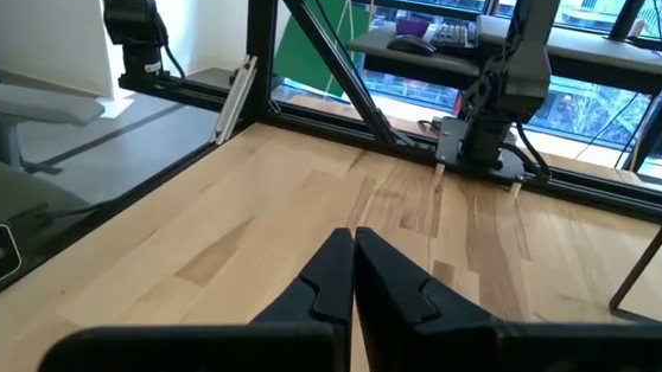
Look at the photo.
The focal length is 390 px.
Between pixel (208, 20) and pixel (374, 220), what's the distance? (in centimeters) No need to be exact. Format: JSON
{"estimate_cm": 327}
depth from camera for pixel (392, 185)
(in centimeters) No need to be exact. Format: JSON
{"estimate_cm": 53}
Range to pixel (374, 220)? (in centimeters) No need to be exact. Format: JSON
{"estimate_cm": 45}
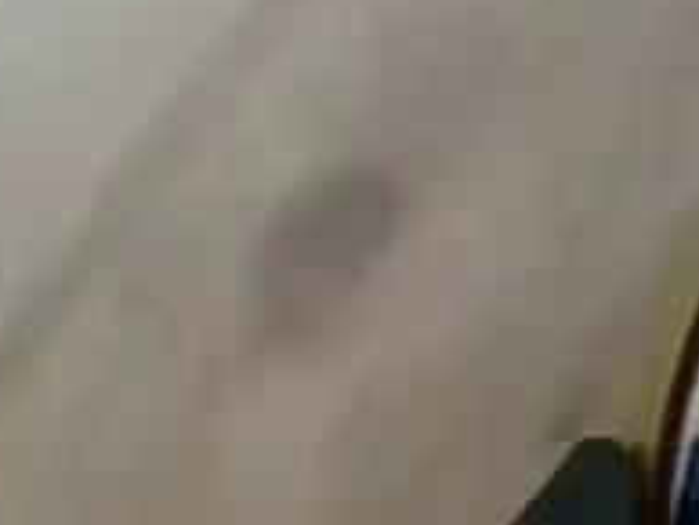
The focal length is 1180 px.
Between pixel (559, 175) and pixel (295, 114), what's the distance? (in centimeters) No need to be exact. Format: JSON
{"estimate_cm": 4}
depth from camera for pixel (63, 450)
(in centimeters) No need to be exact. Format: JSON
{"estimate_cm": 17}
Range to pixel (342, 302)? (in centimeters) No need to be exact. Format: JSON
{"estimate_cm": 18}
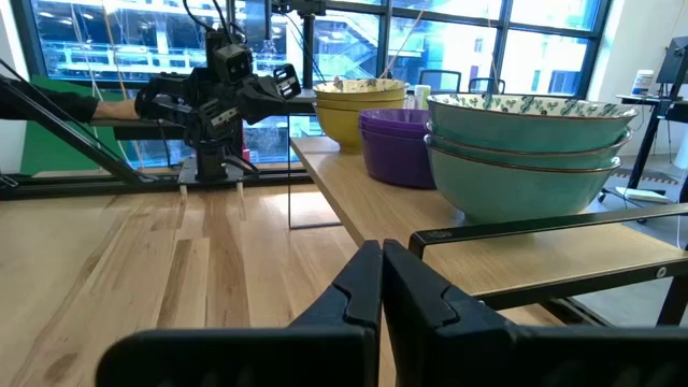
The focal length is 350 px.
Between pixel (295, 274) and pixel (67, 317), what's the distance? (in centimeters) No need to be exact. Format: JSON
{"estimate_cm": 24}
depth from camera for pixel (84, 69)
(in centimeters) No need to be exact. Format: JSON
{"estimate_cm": 276}
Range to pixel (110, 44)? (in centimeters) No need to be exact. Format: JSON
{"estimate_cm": 277}
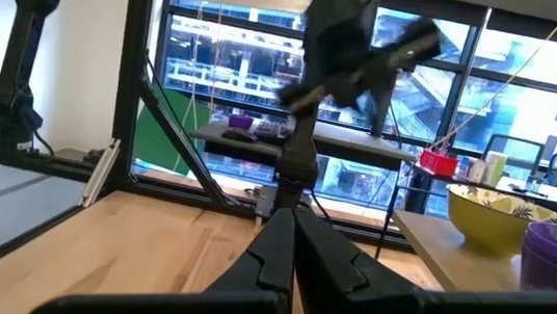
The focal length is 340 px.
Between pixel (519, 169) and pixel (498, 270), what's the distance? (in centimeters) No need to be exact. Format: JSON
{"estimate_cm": 361}
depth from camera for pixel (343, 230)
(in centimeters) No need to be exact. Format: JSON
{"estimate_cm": 72}
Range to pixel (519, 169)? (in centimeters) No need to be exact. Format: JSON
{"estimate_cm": 328}
